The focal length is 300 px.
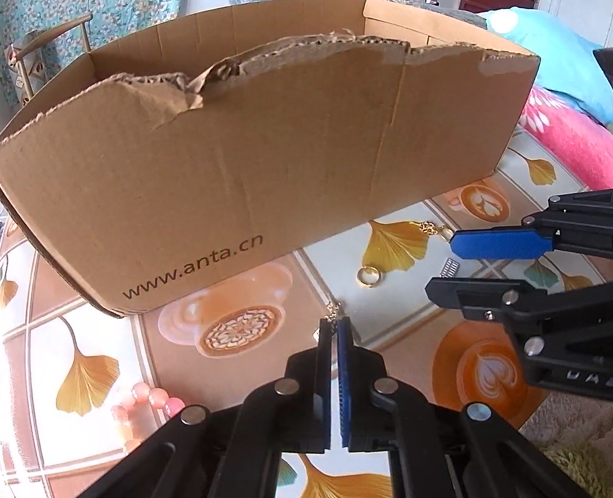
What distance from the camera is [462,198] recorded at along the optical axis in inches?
7.52

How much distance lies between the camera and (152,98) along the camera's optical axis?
6.9cm

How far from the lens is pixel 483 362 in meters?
0.118

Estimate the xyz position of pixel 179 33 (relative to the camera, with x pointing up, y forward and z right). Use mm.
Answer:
(199, 203, -121)

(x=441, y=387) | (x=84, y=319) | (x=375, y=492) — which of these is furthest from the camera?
(x=84, y=319)

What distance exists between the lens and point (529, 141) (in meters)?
0.240

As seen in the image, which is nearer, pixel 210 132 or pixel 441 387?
pixel 210 132

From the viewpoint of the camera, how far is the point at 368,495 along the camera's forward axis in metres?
0.086

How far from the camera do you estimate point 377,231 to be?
0.172 meters

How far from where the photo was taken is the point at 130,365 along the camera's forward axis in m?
0.123

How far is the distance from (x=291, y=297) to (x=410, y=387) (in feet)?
0.273

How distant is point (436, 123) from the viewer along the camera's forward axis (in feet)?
0.436

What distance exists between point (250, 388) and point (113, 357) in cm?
7.8

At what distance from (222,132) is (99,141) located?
4.1 centimetres

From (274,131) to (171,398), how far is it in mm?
121

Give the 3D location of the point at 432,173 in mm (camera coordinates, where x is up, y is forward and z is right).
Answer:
(47, 168, 77)

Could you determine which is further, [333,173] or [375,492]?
[333,173]

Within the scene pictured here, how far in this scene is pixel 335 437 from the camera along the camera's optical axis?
0.105m

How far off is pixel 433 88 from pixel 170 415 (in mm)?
190

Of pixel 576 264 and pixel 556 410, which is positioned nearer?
pixel 556 410

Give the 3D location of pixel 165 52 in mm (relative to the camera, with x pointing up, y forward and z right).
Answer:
(183, 209, -135)

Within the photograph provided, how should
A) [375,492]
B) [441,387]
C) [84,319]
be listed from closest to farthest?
[375,492]
[441,387]
[84,319]

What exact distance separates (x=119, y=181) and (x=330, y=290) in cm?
10.8
